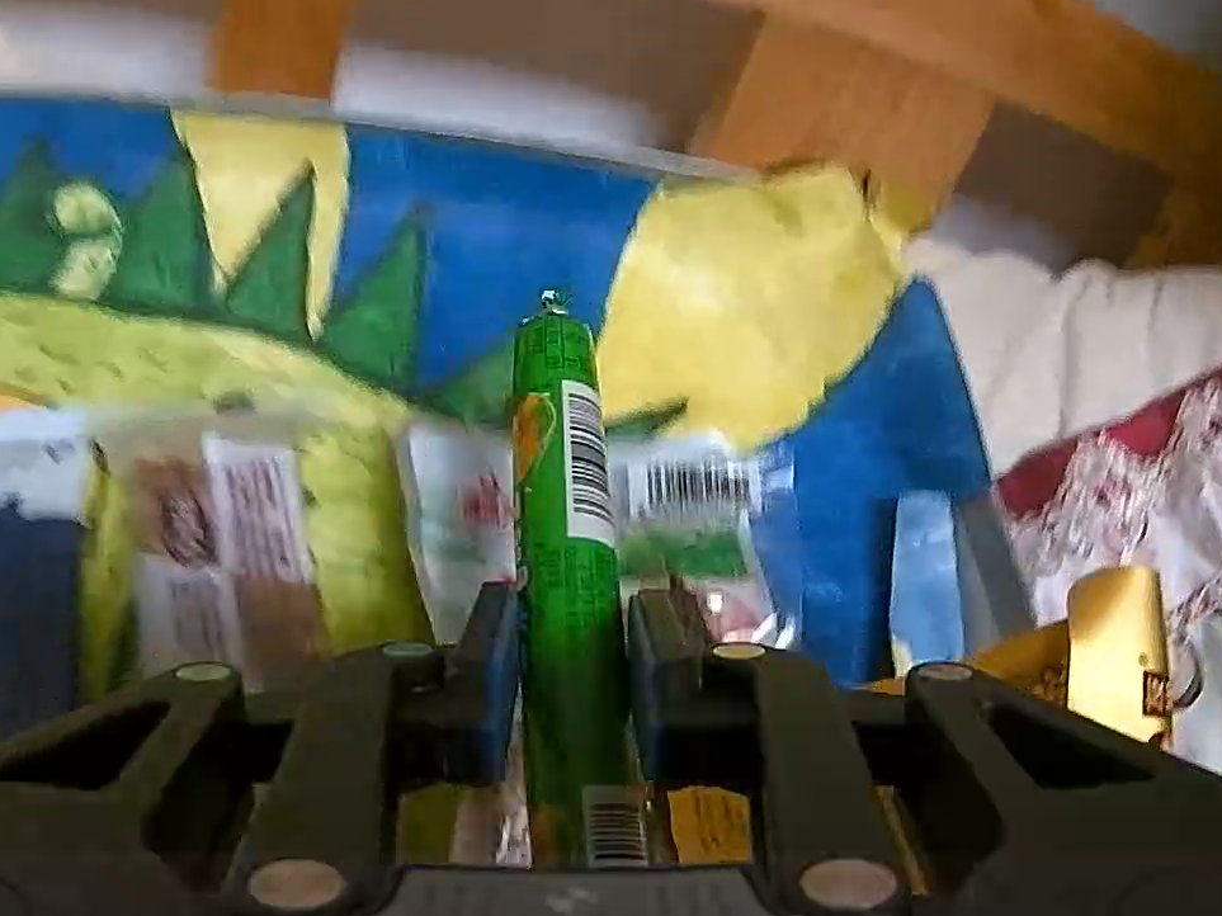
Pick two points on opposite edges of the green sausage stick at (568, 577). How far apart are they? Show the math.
True size ~ 1.5 cm
Edges: (522, 579), (620, 576)
Apparent size = sqrt((620 - 522)**2 + (579 - 576)**2) = 98 px
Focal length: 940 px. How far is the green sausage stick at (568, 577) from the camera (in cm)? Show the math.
Depth = focal length * true size / apparent size = 940 * 1.5 / 98 = 14.4 cm
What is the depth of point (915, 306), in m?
0.275
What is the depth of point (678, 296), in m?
0.291
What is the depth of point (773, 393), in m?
0.281
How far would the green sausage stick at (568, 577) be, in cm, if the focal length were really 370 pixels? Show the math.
Depth = focal length * true size / apparent size = 370 * 1.5 / 98 = 5.7 cm
